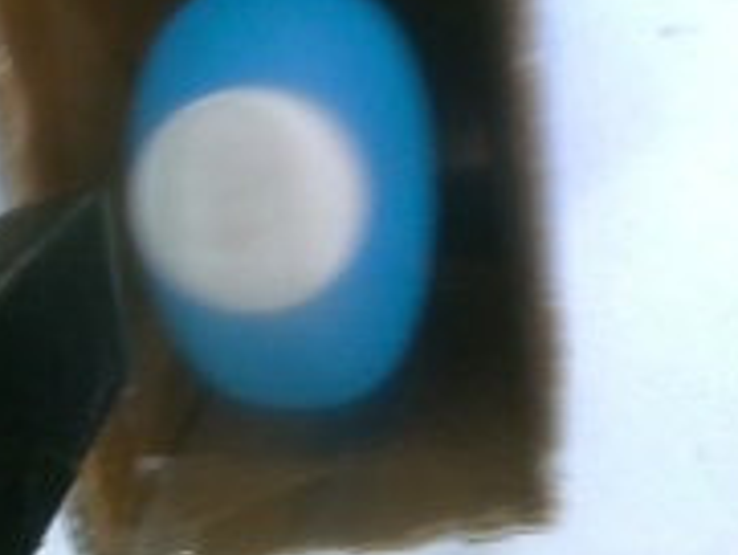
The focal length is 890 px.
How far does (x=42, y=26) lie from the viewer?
0.17 metres

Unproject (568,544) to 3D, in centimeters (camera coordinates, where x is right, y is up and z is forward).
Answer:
(7.9, -10.5, 35.7)

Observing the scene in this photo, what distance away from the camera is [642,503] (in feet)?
1.15

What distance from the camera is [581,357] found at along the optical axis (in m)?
0.33

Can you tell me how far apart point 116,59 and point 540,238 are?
0.560ft

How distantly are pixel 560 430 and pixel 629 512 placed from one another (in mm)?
44

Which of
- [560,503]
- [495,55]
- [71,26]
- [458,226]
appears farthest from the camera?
[560,503]

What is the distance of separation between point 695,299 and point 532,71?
104 millimetres

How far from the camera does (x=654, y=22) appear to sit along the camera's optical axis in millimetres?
296

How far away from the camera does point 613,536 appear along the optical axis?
1.164ft

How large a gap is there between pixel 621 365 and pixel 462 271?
7.1cm

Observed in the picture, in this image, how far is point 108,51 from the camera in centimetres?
20.4

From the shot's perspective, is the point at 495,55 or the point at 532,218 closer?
the point at 495,55

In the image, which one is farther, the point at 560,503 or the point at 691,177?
the point at 560,503

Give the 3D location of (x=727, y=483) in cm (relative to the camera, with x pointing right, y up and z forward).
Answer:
(13.9, -7.9, 34.5)

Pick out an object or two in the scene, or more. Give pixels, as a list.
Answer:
- blue bottle (287, 218)

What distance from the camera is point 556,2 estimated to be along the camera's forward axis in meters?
0.30

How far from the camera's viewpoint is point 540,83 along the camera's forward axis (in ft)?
1.00
